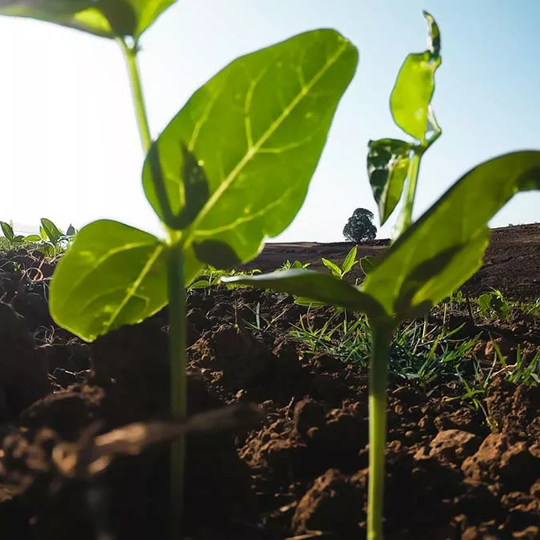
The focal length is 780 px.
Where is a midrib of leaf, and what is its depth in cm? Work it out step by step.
Pixel: (259, 145)
Edge pixels: (180, 240), (346, 42)
Apparent size = sqrt((346 - 180)**2 + (240 - 42)**2) = 258 px
Actual size ~ 6.6 cm
Depth = focal length * actual size / apparent size = 780 * 6.6 / 258 = 20.0 cm
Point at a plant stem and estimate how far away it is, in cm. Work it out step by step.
Pixel: (137, 93)
Edge pixels: (122, 38), (147, 151)
Apparent size = sqrt((147 - 122)**2 + (151 - 38)**2) = 116 px
Actual size ~ 2.8 cm
Depth = focal length * actual size / apparent size = 780 * 2.8 / 116 = 18.8 cm
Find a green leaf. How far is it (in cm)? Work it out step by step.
Pixel: (255, 139)
Edge pixels: (182, 243), (332, 30)
Apparent size = sqrt((332 - 182)**2 + (243 - 30)**2) = 261 px
Actual size ~ 6.6 cm
Depth = focal length * actual size / apparent size = 780 * 6.6 / 261 = 19.7 cm
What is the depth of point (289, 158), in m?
0.202
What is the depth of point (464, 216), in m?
0.181
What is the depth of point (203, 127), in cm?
19.6
